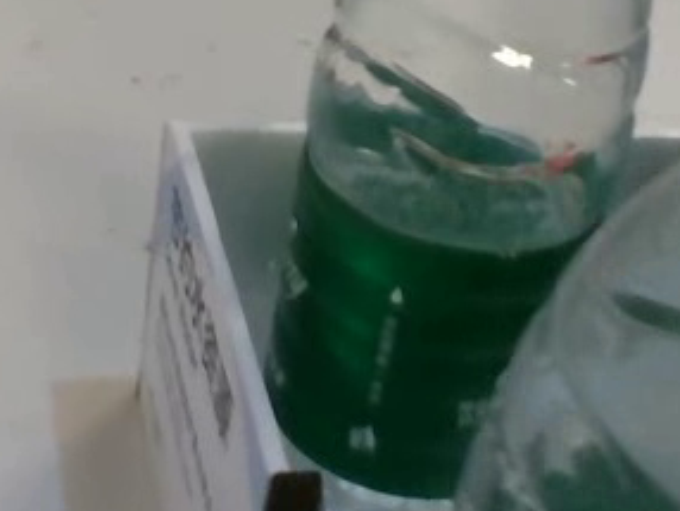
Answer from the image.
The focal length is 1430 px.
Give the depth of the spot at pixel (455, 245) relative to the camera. About 9.9 in
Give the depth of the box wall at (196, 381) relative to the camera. About 10.9 in
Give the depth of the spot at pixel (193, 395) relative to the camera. About 11.0 in
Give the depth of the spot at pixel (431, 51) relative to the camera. About 9.3 in
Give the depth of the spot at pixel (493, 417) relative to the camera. About 7.1 in
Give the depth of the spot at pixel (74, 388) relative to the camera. About 13.9 in
